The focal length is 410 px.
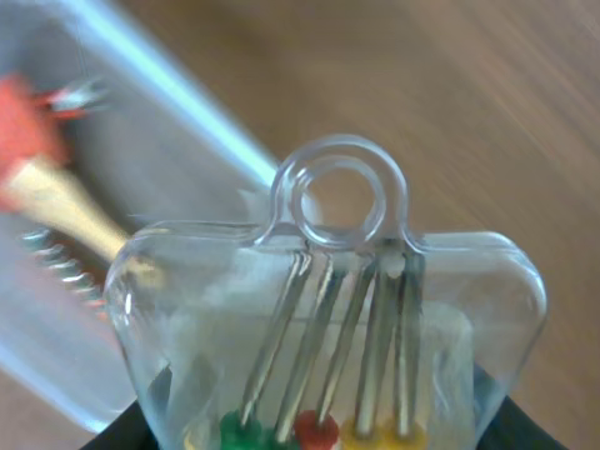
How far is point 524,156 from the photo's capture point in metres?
0.359

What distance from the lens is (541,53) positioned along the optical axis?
14.11 inches

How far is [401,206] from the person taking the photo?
0.351m

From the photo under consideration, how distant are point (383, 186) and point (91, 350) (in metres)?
0.276

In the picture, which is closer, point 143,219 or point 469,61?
point 143,219

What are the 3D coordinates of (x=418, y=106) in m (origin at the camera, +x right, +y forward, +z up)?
(0.103, 0.350, 0.103)

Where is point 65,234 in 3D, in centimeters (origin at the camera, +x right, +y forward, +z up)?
(-18.6, 32.6, -0.7)

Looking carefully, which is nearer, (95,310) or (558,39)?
(95,310)

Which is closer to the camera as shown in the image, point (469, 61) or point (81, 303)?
point (81, 303)

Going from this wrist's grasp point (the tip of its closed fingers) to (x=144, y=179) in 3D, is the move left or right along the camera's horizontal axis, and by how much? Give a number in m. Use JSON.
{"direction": "left", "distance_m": 0.128}

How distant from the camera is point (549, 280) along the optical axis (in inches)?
14.33

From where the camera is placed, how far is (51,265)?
1.071 ft

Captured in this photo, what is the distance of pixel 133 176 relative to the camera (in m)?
0.330

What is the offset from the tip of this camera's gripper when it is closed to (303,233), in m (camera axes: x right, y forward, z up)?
(0.000, 0.243, 0.028)

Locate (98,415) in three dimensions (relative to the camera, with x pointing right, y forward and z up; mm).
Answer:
(-164, 332, -155)

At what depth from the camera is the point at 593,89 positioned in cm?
36.3

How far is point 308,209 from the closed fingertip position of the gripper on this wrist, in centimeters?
25.5

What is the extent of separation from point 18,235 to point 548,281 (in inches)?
17.88

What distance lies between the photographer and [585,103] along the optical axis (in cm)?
36.3

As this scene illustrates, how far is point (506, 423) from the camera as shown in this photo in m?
0.059

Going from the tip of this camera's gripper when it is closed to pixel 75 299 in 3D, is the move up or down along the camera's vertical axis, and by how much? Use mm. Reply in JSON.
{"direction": "down", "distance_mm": 25}

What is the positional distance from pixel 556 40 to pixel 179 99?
34.0 cm

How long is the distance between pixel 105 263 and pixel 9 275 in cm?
7.4

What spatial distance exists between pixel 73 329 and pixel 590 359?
1.505ft

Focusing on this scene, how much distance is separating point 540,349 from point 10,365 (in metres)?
0.453
